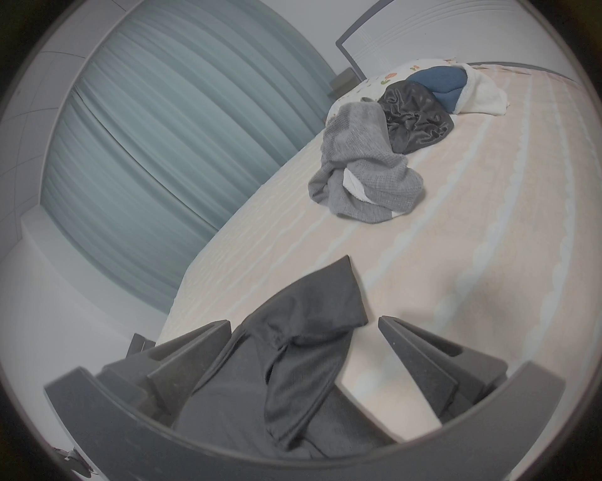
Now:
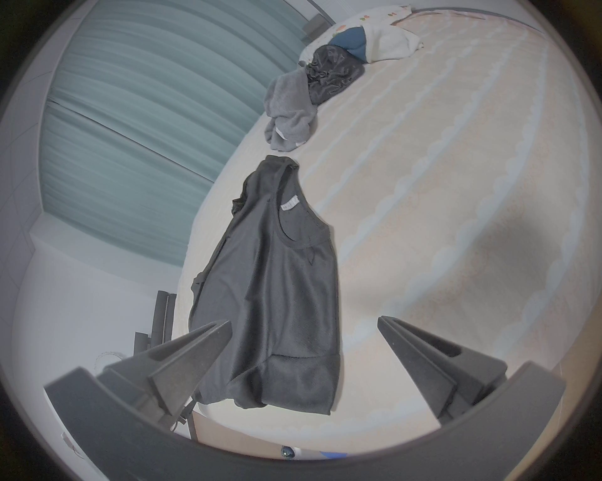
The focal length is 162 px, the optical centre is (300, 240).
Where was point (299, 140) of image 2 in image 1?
[404, 207]
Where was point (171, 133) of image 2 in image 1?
[182, 168]
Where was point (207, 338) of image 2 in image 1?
on the gripper
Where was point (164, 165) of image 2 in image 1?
[167, 200]
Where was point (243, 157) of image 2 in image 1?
[260, 211]
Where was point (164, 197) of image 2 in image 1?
[160, 235]
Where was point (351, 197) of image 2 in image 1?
out of view
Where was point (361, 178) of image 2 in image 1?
out of view
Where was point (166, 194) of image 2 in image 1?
[164, 233]
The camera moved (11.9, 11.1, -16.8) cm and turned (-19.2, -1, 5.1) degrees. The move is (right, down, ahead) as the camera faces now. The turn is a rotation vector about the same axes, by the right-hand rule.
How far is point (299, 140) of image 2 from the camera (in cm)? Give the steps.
Match in image 1: (404, 207)
Lens distortion: too large to triangulate
Estimated depth ≈ 30.8 cm
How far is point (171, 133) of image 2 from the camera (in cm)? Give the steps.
Match in image 1: (182, 168)
Lens distortion: too large to triangulate
Estimated depth ≈ 100.8 cm
